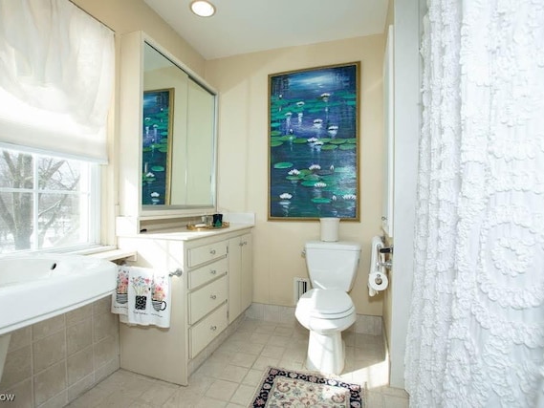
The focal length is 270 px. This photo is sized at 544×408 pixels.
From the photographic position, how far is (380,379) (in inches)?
67.1

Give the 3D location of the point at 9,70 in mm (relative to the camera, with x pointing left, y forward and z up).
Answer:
(1164, 1173, 592)

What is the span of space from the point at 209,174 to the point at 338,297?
1589mm

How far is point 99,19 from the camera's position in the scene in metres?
1.61

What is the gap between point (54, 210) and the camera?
146cm

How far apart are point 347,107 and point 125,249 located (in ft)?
6.60

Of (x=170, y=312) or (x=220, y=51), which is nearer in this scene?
(x=170, y=312)

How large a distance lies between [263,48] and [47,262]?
7.76 ft

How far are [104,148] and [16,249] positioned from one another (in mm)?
704

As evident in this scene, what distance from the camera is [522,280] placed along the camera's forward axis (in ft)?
1.70

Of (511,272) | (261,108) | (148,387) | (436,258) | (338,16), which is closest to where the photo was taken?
(511,272)

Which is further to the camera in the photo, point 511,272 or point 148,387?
point 148,387

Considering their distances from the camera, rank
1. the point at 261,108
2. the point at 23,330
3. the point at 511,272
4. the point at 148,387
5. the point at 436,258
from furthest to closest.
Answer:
1. the point at 261,108
2. the point at 148,387
3. the point at 23,330
4. the point at 436,258
5. the point at 511,272

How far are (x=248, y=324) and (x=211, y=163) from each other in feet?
5.04

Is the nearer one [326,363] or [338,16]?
[326,363]

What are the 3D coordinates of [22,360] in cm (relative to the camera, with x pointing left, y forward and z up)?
(117, 124, -73)

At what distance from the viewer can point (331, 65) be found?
236 cm

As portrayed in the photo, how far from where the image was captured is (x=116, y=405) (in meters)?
1.43

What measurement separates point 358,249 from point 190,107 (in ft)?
5.85

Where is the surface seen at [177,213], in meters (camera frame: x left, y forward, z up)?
(0.73, 2.08, -0.07)

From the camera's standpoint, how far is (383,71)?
83.6 inches

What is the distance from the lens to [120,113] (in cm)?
173

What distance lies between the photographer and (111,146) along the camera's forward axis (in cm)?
169
